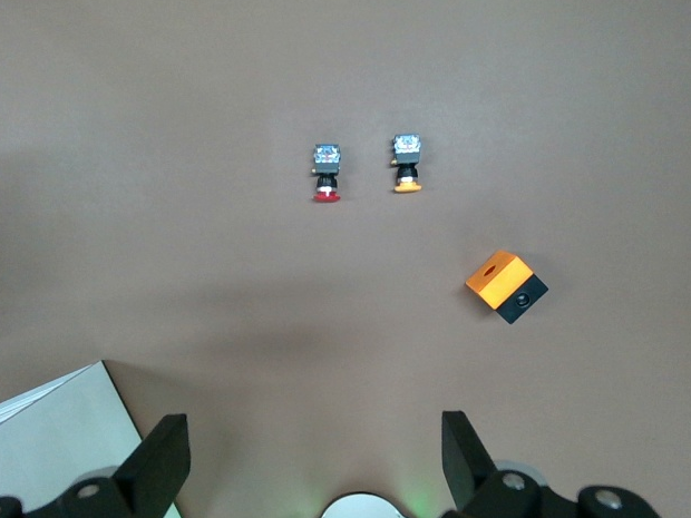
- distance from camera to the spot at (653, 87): 0.607m
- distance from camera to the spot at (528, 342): 0.665m
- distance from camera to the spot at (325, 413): 0.689m
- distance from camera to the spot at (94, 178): 0.643m
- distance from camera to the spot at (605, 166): 0.625m
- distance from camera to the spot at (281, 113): 0.624m
